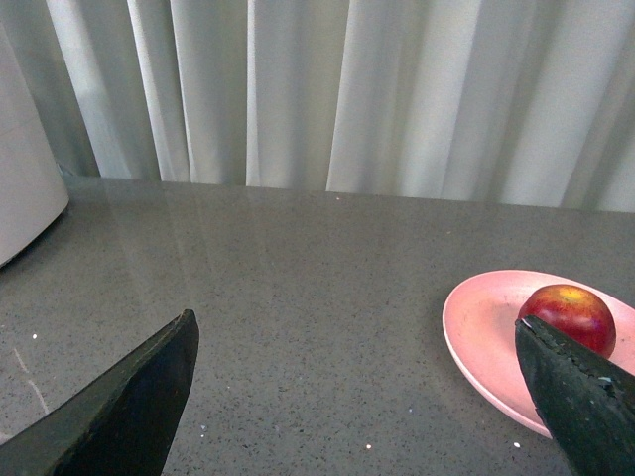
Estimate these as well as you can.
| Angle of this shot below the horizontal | 30° |
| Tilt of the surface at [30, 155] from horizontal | 89° |
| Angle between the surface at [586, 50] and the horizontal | 89° |
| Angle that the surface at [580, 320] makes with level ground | 42° |
